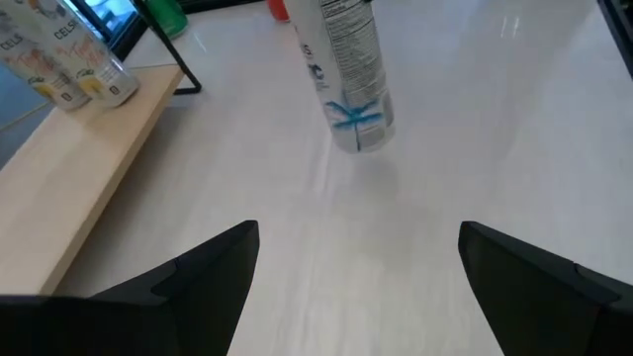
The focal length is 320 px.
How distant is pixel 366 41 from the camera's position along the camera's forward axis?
0.21 meters

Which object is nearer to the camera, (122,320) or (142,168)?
(122,320)

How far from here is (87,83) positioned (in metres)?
0.38

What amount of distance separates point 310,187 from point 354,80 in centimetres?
13.5

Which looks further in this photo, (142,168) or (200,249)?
(142,168)

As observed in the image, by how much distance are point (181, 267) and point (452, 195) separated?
0.873 ft

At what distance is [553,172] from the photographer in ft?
0.91

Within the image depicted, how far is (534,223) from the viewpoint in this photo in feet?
0.85

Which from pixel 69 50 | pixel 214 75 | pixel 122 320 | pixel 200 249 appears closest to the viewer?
pixel 122 320

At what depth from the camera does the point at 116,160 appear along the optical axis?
0.36 meters

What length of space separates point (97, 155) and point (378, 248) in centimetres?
34.1

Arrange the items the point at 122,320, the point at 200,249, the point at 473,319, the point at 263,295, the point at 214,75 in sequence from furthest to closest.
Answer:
the point at 214,75
the point at 263,295
the point at 473,319
the point at 200,249
the point at 122,320

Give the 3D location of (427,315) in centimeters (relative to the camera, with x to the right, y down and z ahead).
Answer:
(8.3, 10.3, 24.4)

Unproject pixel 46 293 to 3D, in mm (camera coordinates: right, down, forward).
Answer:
(-254, 104, 296)

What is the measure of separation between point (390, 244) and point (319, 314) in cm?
8.4

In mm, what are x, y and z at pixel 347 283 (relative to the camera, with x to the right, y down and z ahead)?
(24, 87, 272)

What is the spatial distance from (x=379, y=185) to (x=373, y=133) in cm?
6.8

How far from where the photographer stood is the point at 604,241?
0.24m

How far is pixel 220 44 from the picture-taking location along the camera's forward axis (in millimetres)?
525

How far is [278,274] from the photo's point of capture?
0.29 meters

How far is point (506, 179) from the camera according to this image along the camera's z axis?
0.28m

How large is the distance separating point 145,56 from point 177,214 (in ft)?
1.20

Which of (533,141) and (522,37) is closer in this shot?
(533,141)
